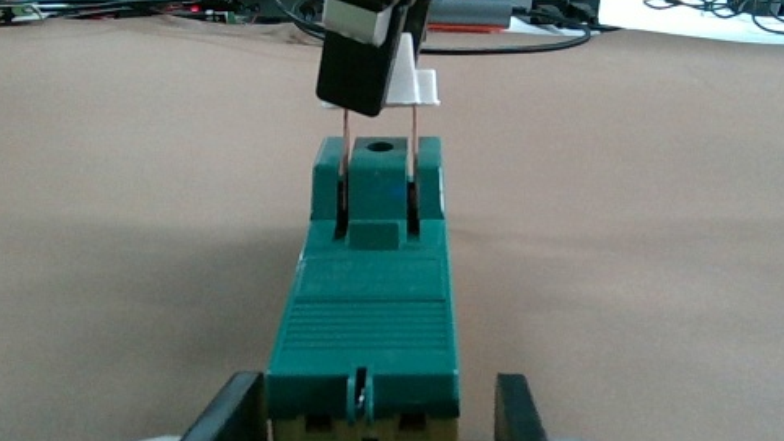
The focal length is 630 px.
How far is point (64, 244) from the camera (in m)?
0.24
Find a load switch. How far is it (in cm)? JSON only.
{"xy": [365, 334], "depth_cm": 15.0}
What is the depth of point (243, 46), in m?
0.55
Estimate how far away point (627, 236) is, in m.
0.26
